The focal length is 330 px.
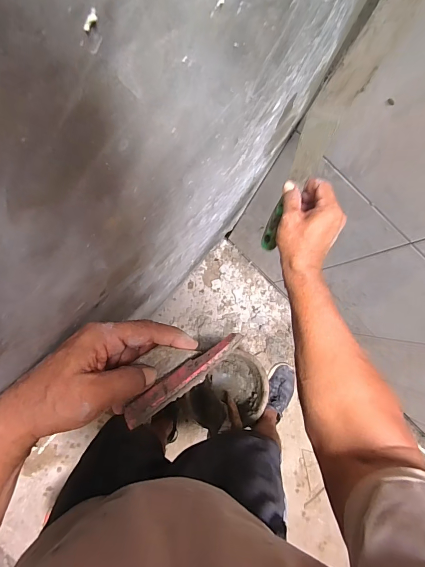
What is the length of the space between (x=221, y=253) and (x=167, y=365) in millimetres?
1033

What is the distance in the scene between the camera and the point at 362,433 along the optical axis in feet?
1.113

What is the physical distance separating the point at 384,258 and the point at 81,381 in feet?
1.809

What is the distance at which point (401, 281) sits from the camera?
61.7cm

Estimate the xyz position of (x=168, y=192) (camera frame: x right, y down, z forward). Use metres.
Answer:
(-0.032, -0.066, 0.239)

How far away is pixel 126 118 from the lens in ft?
0.412

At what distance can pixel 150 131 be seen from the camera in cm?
15.0

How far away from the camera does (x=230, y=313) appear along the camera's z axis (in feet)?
4.403

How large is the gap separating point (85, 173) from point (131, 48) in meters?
0.048

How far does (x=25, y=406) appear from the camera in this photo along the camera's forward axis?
0.813 feet

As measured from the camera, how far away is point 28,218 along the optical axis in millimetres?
120

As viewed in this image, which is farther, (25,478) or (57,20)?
(25,478)

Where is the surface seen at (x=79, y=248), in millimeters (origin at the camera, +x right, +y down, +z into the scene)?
(-72, -19, 180)

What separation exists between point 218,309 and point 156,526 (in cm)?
104.4

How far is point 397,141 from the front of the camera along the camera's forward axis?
0.394 meters

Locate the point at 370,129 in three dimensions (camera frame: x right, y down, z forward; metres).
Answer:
(0.194, -0.189, 0.405)

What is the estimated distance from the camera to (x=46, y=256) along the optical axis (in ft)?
0.502

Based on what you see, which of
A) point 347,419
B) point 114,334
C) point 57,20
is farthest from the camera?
point 347,419

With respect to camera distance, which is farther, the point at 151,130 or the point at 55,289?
the point at 55,289

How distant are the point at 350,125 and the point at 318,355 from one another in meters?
0.292

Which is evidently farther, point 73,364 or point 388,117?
point 388,117

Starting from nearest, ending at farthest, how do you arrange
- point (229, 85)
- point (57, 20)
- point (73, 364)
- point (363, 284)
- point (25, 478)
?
point (57, 20) < point (229, 85) < point (73, 364) < point (363, 284) < point (25, 478)

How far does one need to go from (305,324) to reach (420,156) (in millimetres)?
237
